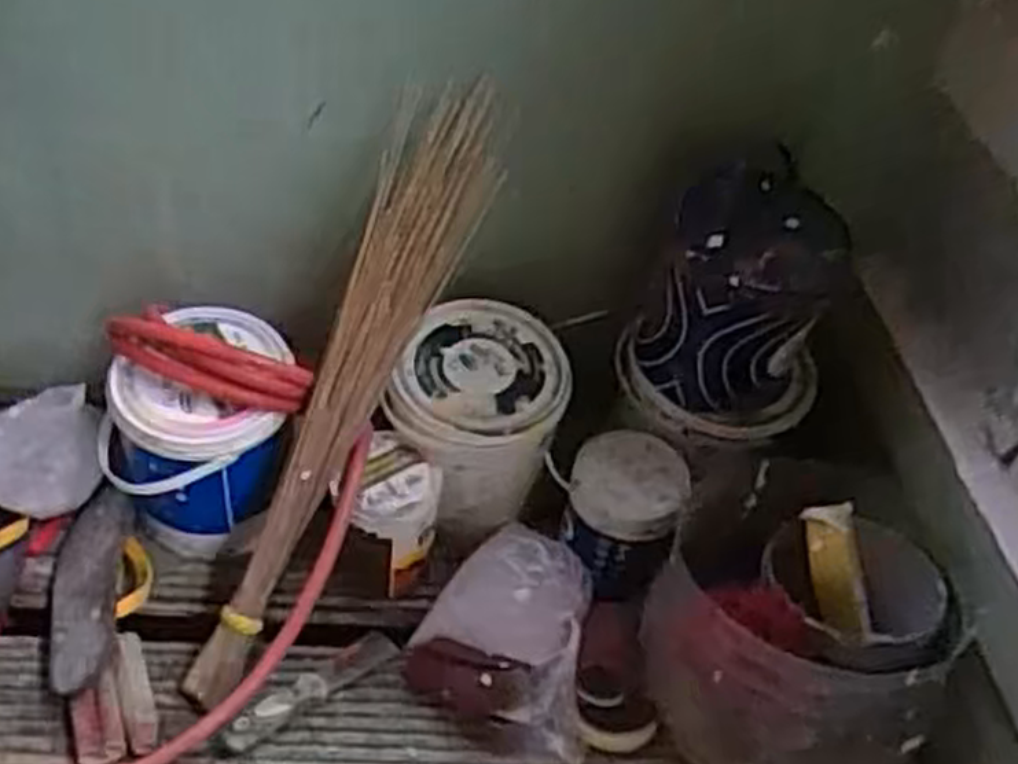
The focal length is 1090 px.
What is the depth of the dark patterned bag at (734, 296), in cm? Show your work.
Edge pixels: (789, 152), (666, 439)
True size: about 28.8 cm
Apparent size = sqrt((789 - 666)^2 + (439 - 152)^2) = 312 px
Distance from the camera = focal length * true size / apparent size = 1090 * 28.8 / 312 = 100.6 cm
